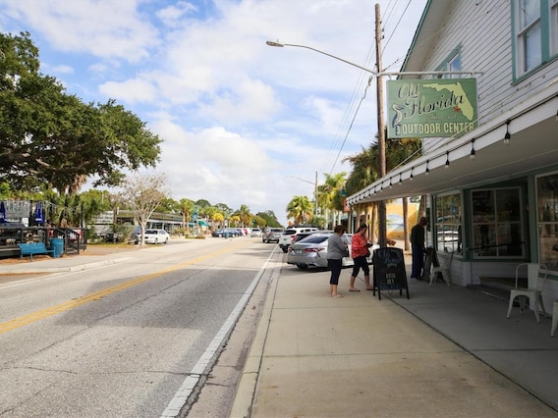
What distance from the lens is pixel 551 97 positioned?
13.3ft

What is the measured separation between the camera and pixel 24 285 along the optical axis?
13.0 metres

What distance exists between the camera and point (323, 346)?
5.93m

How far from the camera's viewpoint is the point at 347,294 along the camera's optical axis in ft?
33.7

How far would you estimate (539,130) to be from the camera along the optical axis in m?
4.66

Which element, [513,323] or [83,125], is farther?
[83,125]

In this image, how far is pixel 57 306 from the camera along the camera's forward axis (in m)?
9.32

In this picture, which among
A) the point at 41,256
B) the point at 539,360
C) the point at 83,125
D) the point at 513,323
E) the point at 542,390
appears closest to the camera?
the point at 542,390

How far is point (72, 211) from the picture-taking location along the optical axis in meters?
37.4

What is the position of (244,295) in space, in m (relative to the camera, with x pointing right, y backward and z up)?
(-0.89, -11.17, -2.22)

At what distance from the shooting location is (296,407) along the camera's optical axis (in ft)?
13.0

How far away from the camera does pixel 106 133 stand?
19605 mm

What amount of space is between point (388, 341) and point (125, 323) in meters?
4.56

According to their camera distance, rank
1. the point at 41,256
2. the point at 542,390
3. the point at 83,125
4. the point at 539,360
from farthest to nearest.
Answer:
the point at 41,256, the point at 83,125, the point at 539,360, the point at 542,390

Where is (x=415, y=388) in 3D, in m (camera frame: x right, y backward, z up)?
(1.34, -4.34, -1.77)

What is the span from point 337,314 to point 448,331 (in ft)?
6.87

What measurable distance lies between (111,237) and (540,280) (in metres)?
40.4

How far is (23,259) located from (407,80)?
2019 cm

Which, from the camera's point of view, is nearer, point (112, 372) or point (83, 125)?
point (112, 372)

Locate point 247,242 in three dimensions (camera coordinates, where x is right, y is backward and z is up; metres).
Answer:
(-3.50, -47.98, -3.72)

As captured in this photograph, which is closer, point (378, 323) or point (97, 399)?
point (97, 399)

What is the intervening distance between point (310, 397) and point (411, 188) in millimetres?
8642

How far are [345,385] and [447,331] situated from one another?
2747mm
